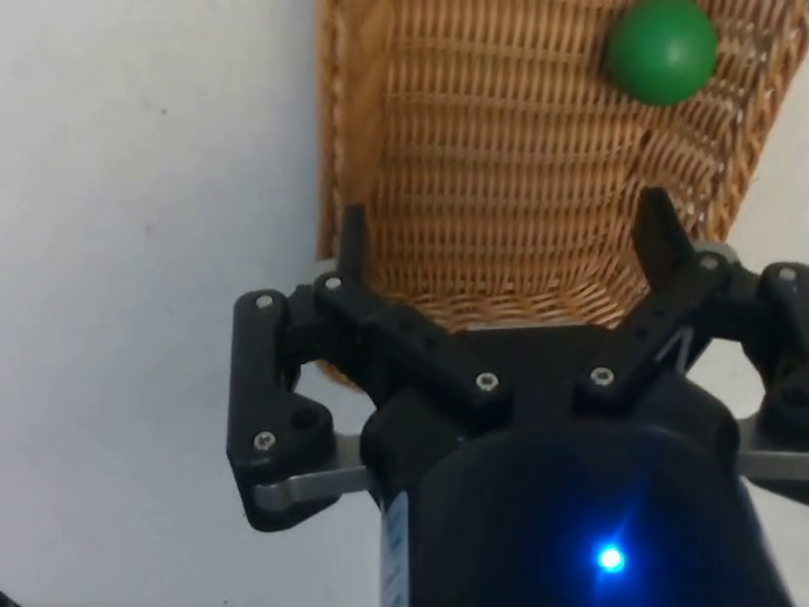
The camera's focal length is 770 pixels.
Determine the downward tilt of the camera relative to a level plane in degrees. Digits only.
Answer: 51
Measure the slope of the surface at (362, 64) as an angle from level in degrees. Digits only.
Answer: 71
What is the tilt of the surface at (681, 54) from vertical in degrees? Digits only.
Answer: 78
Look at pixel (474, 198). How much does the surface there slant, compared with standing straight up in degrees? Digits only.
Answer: 87
